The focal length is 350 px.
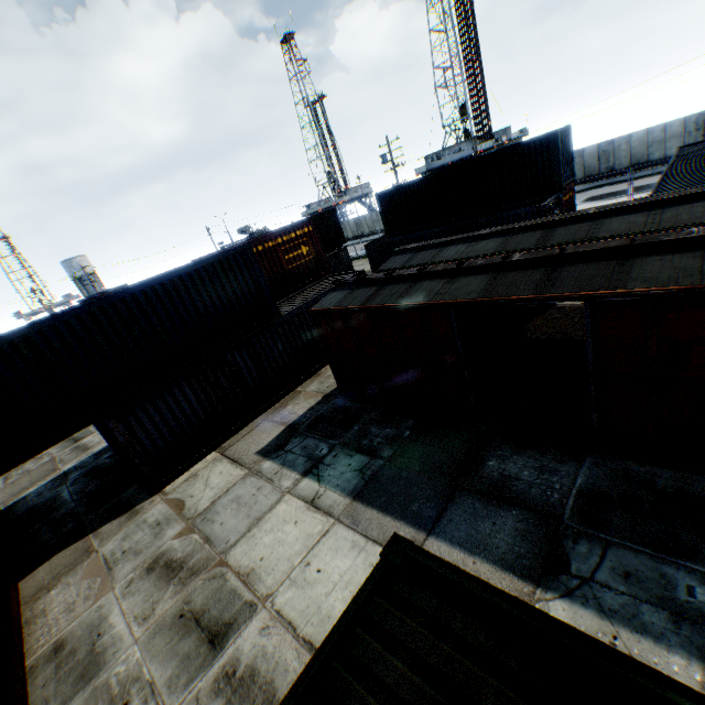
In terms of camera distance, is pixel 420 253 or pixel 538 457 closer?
pixel 538 457

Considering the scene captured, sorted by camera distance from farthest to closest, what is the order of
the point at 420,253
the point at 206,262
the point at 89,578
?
the point at 420,253 > the point at 206,262 > the point at 89,578

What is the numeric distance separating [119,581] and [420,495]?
7492 mm

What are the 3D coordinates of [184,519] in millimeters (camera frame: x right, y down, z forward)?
(-4624, 4594, 9703)

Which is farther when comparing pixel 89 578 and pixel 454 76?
pixel 454 76

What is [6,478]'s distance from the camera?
643 inches

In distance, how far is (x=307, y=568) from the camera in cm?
712

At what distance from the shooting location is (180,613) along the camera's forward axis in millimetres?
7168

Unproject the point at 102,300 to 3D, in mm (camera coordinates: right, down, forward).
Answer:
(-7034, -1475, 9938)

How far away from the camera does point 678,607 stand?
15.7 feet

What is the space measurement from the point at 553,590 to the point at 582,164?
4246cm

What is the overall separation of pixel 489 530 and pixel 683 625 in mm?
2674

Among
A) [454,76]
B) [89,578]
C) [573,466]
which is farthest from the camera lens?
[454,76]

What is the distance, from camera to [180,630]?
6828 mm

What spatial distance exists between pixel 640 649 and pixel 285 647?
5164 millimetres

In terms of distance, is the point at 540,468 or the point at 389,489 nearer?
the point at 540,468

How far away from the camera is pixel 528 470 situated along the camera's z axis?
7.51 meters

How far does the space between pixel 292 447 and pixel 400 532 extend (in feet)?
16.1

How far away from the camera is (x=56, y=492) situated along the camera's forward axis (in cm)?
1348

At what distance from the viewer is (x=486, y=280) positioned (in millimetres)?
8008

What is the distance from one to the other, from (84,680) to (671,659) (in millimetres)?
9496

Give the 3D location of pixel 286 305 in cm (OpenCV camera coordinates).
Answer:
(-300, -214, 1614)

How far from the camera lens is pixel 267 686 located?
18.1 feet
